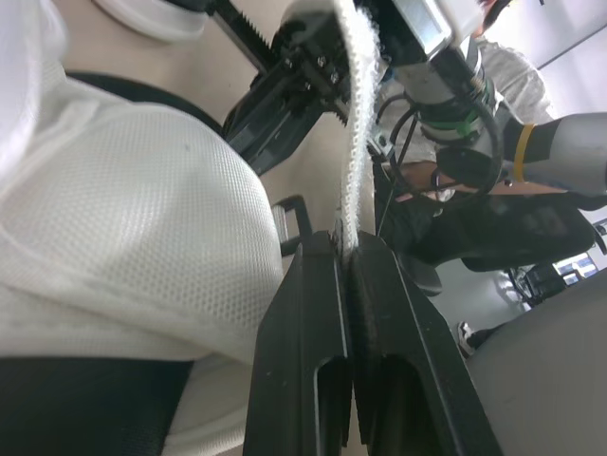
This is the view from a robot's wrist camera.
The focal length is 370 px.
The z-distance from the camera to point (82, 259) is 7.3 cm.
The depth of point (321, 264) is 7.2 cm.
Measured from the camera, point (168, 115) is 11.8 cm away.
